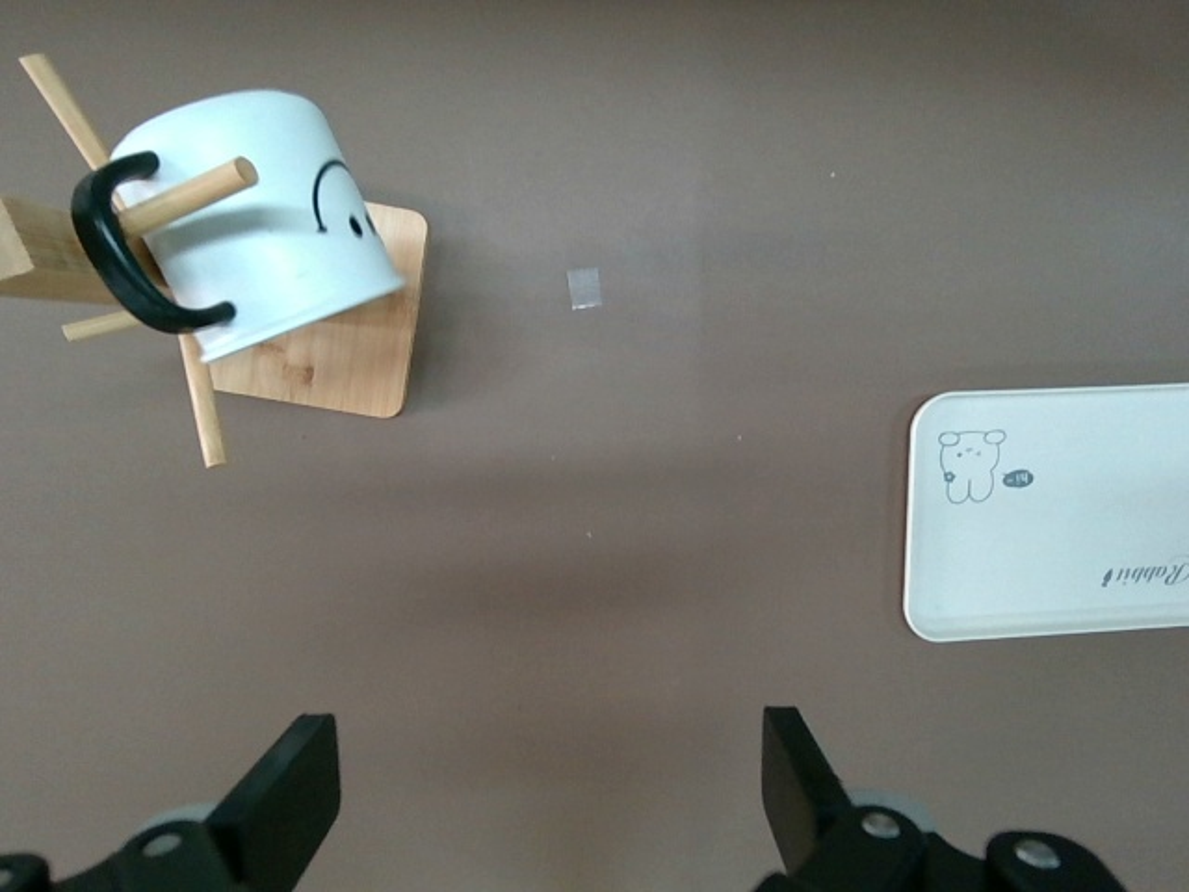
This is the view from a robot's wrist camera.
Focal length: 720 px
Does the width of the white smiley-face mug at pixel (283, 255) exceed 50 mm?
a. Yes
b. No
a
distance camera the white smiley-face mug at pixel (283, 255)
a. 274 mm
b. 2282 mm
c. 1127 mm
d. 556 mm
a
